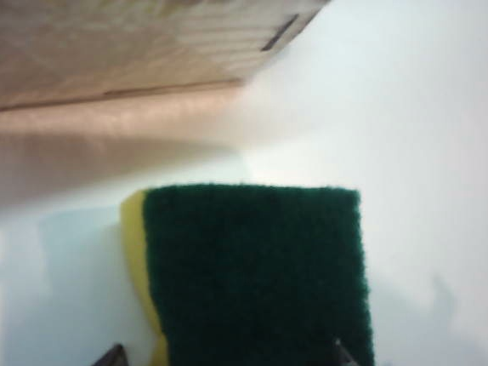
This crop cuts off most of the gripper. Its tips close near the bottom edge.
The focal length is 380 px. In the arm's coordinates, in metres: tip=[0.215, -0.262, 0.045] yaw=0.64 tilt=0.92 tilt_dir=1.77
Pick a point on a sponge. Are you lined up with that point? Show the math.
Sponge: at (252, 289)
Spot straight below the gripper: (226, 359)
Offset right in the picture ≈ 0.005 m
Offset up in the picture ≈ 0.016 m
Picture right, in the arm's axes = (cos(yaw), sin(yaw)) = (cos(0.64), sin(0.64)) = (0.802, 0.597)
Picture up, in the arm's axes = (-sin(yaw), cos(yaw)) = (-0.597, 0.802)
Move = offset right * picture right + offset up * picture up = 0.005 * (0.802, 0.597) + 0.016 * (-0.597, 0.802) = (-0.006, 0.016) m
Goal = tip + move = (0.215, -0.262) + (-0.006, 0.016) = (0.209, -0.246) m
Distance to move = sqrt((-0.006)^2 + 0.016^2) = 0.017 m
Lined up (within 0.02 m)? 0.017 < 0.02, so yes
